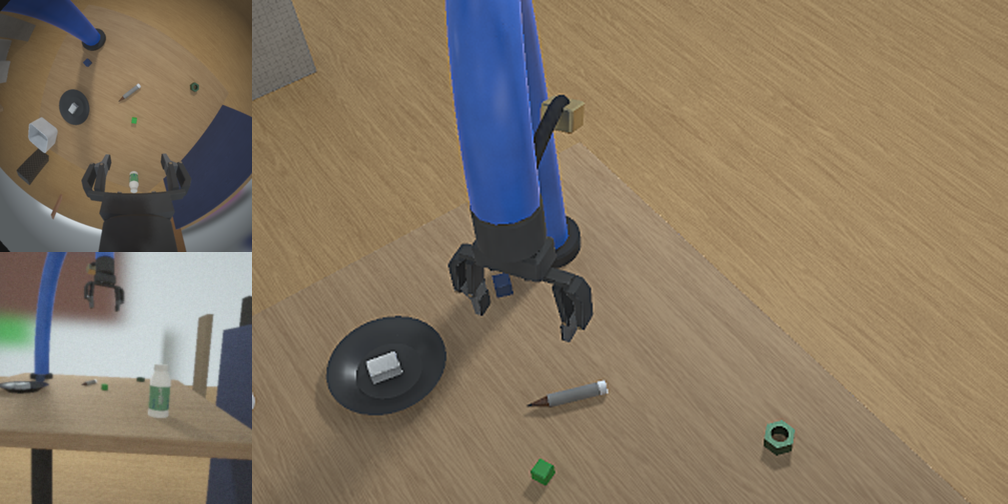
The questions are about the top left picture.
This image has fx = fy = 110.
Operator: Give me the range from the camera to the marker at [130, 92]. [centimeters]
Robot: Maybe 37.1 centimeters.
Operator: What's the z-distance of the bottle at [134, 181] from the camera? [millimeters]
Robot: Estimated at 463 millimeters.
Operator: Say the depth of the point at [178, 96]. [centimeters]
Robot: 37.6 centimeters.
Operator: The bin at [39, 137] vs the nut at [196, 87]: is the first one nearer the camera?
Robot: no
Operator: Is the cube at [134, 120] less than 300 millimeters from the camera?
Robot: no
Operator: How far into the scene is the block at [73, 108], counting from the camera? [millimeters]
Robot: Looks like 399 millimeters.
